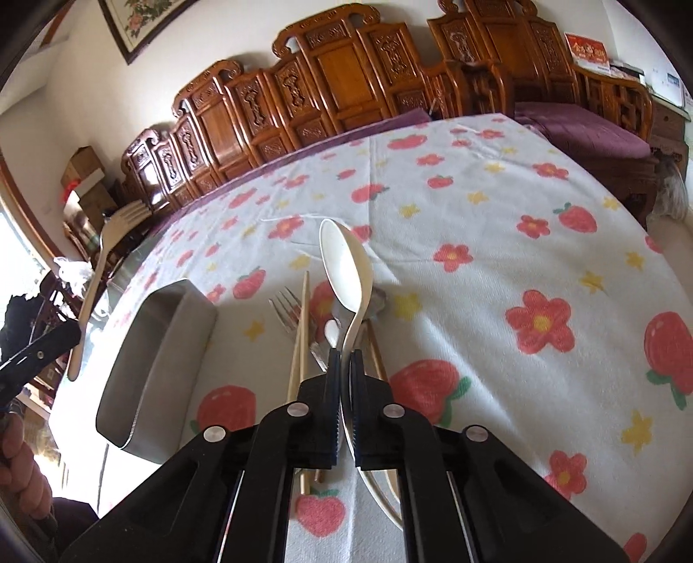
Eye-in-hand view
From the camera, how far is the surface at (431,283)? 8.3 in.
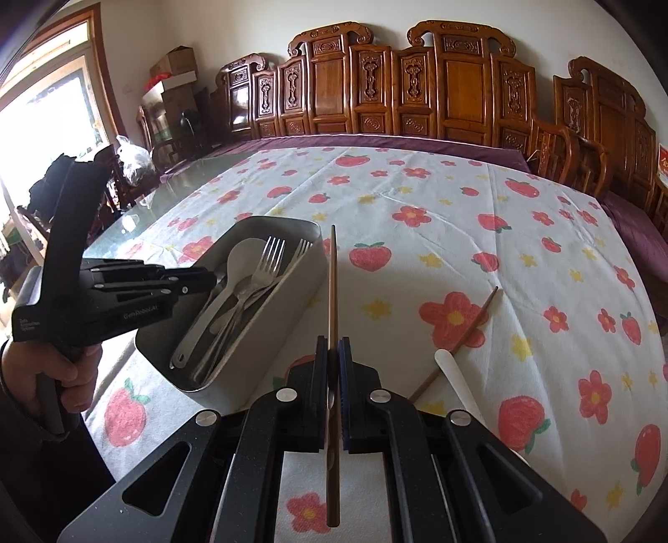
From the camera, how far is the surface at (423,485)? 1.7 in.
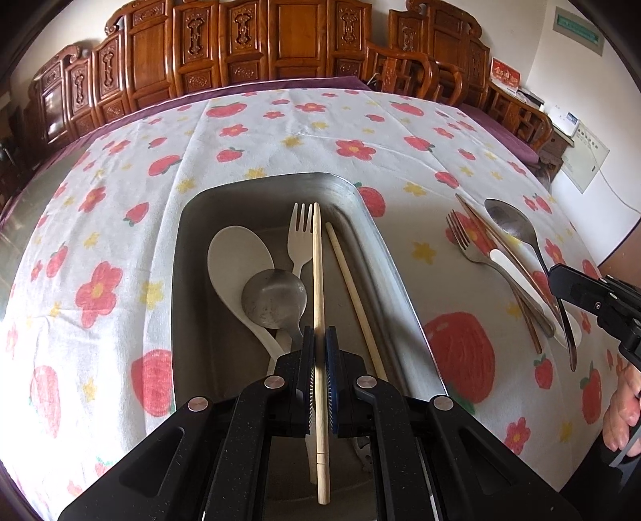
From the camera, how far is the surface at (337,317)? 6.6 in.
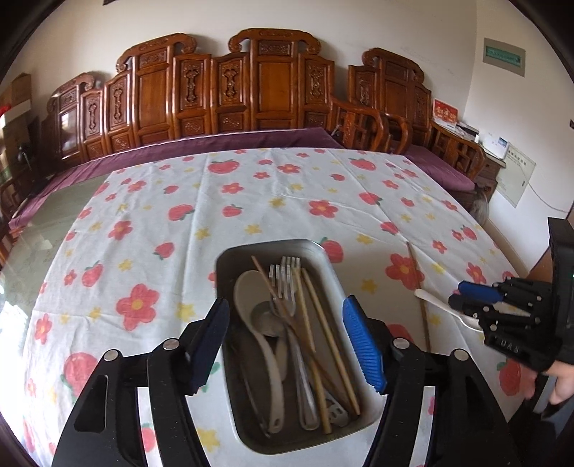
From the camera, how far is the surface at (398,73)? 39.0 in.
